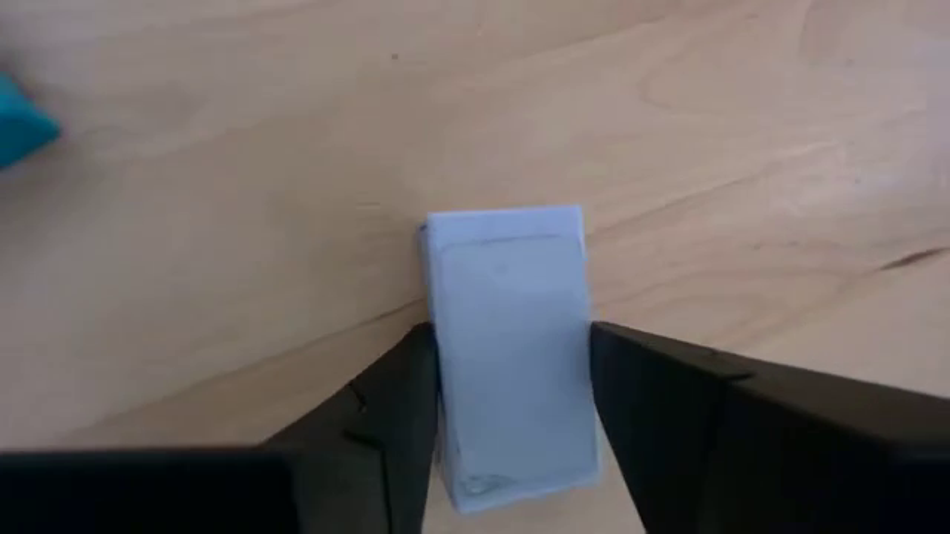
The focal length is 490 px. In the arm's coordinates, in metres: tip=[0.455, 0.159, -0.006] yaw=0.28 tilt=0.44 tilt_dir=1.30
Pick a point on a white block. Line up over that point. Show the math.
White block: pixel (512, 347)
Spot straight below the gripper: (520, 349)
Offset right in the picture ≈ -0.005 m
Offset up in the picture ≈ 0.002 m
Picture right, in the arm's axes = (cos(yaw), sin(yaw)) = (cos(0.28), sin(0.28)) = (0.961, 0.276)
Picture up, in the arm's axes = (-sin(yaw), cos(yaw)) = (-0.276, 0.961)
Move = offset right × picture right + offset up × picture up = -0.005 × (0.961, 0.276) + 0.002 × (-0.276, 0.961) = (-0.005, 0.001) m
Target = tip + move = (0.455, 0.159) + (-0.005, 0.001) = (0.450, 0.160) m
Distance to move = √((-0.005)² + 0.001²) = 0.005 m
Lined up already (within 0.02 m)? 0.005 < 0.02, so yes
